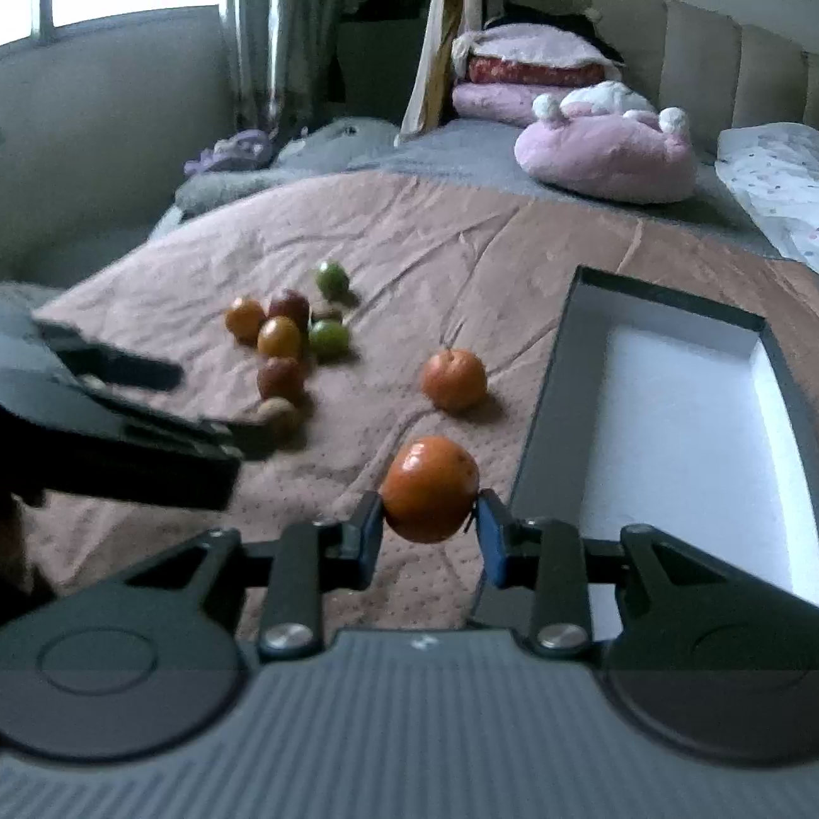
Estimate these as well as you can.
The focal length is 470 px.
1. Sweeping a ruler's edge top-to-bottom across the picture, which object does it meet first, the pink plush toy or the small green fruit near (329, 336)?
The pink plush toy
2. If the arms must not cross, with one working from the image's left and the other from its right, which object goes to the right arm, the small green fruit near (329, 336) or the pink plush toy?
The pink plush toy
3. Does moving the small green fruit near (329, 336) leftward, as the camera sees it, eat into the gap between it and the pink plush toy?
No
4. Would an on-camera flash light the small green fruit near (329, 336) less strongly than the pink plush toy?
No
